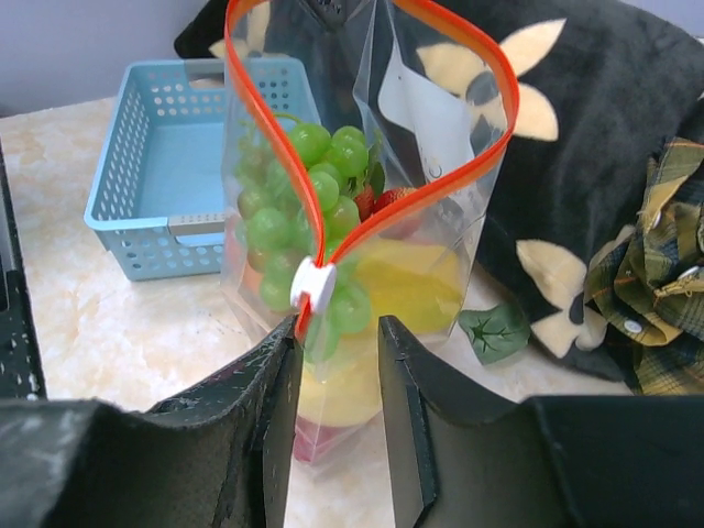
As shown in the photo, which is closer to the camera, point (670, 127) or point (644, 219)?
point (644, 219)

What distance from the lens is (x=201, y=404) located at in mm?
77

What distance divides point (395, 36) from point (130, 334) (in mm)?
311

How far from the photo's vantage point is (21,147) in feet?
1.712

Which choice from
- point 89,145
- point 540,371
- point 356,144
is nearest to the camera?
point 356,144

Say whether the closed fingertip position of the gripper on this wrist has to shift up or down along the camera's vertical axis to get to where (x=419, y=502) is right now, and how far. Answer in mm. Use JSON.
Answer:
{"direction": "down", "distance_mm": 20}

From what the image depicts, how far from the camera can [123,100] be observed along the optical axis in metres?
0.461

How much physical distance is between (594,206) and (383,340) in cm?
29.5

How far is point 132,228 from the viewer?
1.105 feet

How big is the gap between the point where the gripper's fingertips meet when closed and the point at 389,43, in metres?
0.177

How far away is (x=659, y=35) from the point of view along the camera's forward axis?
1.302 feet

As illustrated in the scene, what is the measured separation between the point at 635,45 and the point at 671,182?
0.170 meters

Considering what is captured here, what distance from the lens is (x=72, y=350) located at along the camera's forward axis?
0.353 m

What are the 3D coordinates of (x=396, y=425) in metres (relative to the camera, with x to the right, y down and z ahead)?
(0.010, 0.037, 0.101)

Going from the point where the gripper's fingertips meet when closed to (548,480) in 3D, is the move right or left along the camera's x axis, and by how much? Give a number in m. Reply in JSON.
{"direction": "right", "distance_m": 0.020}

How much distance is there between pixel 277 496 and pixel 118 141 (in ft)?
1.423

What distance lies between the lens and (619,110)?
35.6 centimetres

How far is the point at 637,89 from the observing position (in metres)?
0.364

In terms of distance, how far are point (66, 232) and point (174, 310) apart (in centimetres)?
16.1

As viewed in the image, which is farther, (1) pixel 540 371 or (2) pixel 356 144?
(1) pixel 540 371

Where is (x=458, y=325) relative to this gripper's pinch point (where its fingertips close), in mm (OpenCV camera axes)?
(102, 33, 249)

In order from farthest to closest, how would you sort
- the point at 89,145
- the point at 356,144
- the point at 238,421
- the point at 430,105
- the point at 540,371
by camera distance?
the point at 89,145
the point at 540,371
the point at 430,105
the point at 356,144
the point at 238,421

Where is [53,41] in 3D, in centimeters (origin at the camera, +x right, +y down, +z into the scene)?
(-41.2, -31.3, 58.8)

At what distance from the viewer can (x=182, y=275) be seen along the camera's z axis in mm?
406

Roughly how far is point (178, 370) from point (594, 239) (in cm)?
35.5

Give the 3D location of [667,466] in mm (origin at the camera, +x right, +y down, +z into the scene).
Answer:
(23, 15, 31)

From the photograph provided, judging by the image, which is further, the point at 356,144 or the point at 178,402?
the point at 356,144
